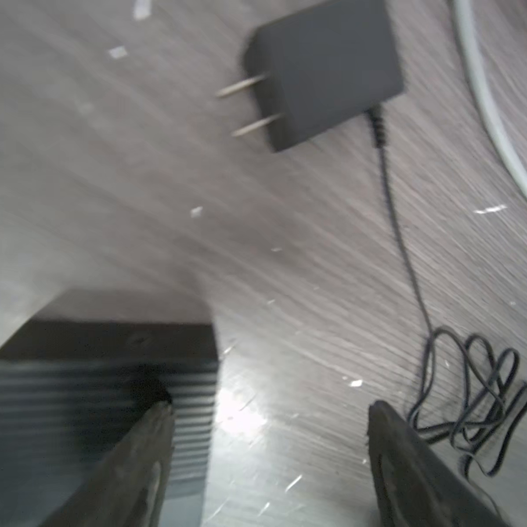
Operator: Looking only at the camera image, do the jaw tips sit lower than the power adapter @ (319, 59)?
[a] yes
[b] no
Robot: [a]
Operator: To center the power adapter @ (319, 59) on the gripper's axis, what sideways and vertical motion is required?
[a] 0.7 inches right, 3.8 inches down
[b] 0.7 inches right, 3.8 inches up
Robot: [b]
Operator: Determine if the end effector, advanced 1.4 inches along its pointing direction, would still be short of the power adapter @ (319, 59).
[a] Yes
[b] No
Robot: [a]
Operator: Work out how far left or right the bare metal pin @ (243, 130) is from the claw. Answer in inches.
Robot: 0.3 inches left.
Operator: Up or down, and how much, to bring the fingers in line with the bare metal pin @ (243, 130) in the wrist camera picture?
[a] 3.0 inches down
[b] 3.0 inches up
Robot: [b]
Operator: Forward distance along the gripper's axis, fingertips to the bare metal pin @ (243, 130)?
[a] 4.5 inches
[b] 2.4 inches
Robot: [b]
